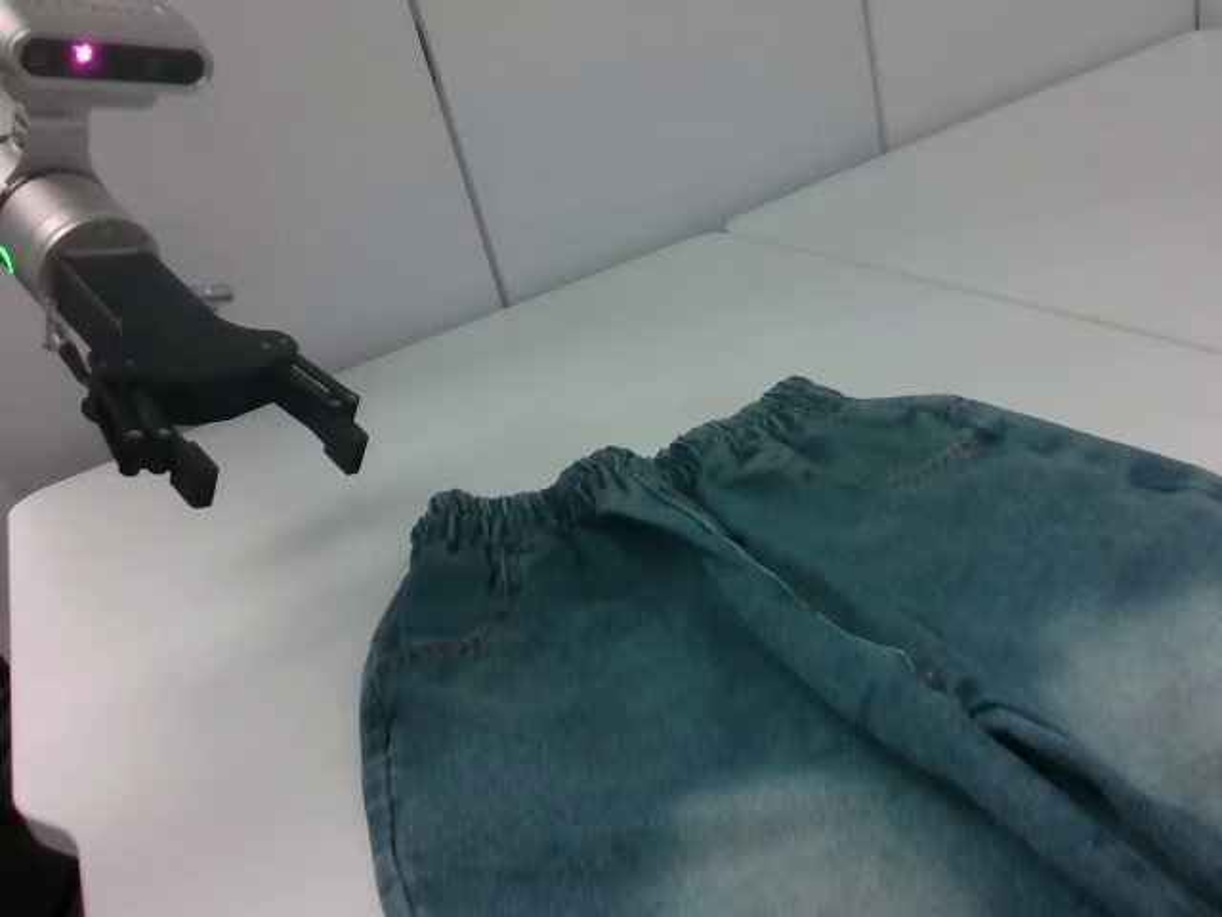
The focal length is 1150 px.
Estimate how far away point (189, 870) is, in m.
0.438
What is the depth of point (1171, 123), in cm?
95.1
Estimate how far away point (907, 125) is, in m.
1.092
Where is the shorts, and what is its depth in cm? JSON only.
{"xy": [837, 658], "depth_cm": 43.7}
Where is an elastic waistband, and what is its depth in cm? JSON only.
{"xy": [461, 520], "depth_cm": 60.8}
